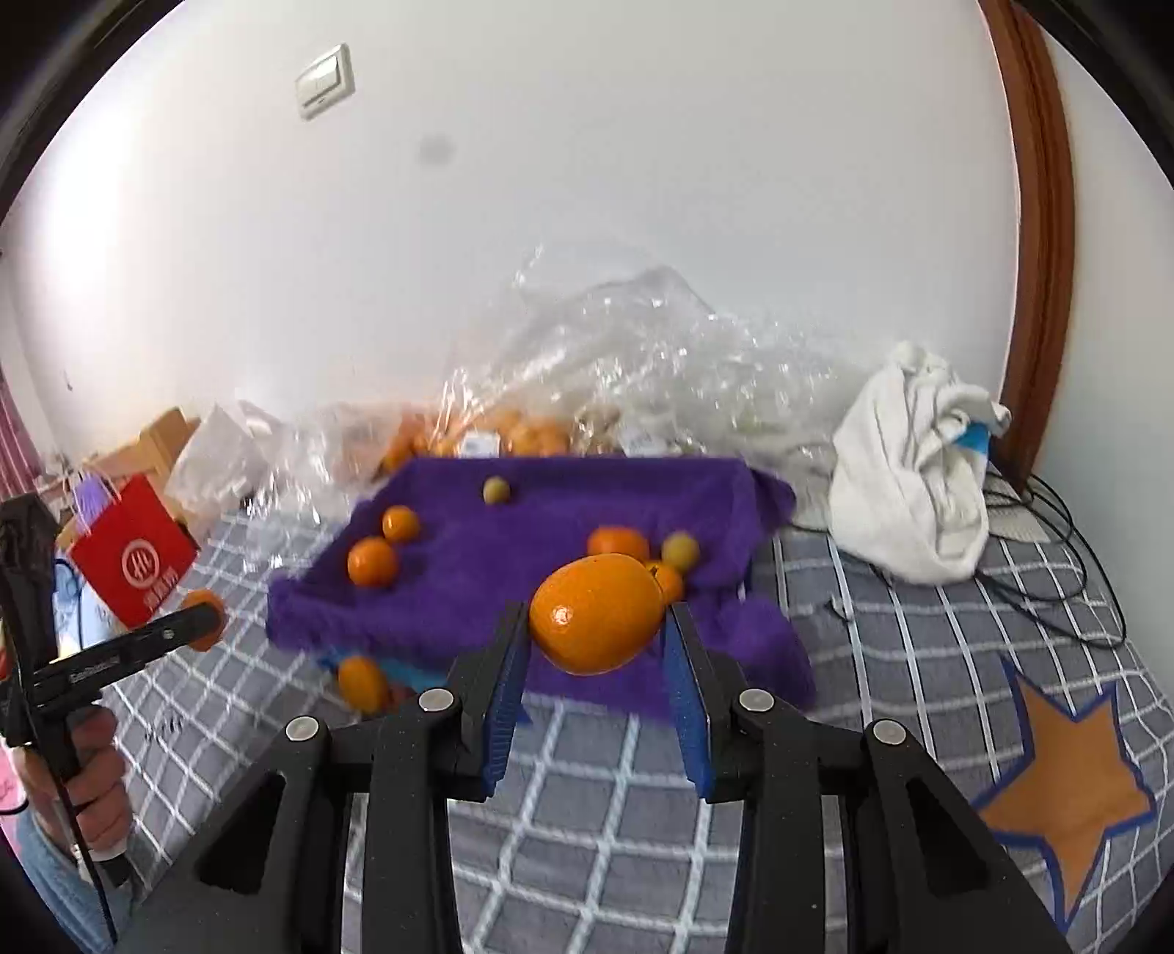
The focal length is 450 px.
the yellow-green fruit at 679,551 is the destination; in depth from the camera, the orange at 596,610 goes farther
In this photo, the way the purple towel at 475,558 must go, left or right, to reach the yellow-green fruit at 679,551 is right.
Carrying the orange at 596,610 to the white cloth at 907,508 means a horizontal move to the right in the frame.
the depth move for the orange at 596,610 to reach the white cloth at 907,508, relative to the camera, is farther
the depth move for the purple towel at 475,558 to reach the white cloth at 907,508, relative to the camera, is closer
